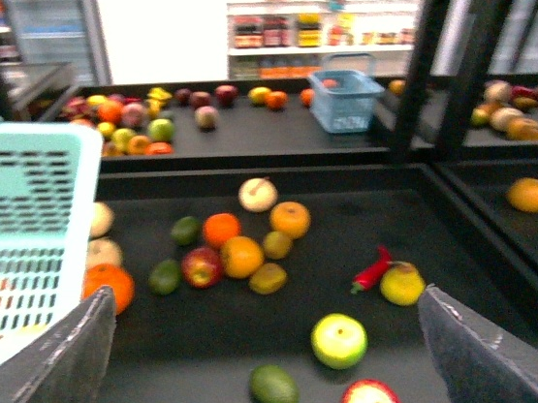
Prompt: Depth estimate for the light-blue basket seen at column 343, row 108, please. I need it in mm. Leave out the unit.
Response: 1368

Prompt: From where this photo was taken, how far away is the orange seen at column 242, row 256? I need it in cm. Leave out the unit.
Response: 75.2

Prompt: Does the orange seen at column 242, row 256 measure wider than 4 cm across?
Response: yes

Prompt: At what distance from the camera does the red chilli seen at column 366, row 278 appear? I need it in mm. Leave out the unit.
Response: 755

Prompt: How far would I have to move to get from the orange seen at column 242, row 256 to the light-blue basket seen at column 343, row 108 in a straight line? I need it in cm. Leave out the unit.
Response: 85.4

